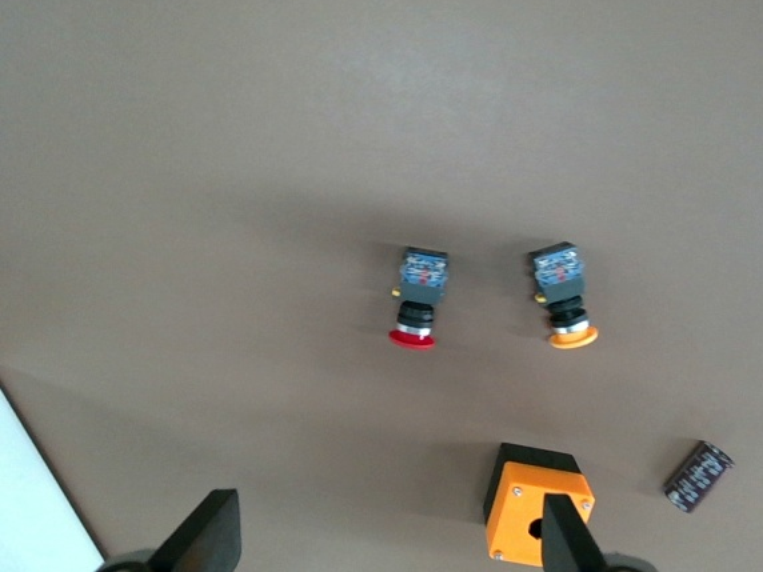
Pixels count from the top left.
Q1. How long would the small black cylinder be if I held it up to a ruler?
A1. The real-world length of the small black cylinder comes to approximately 2.5 inches.

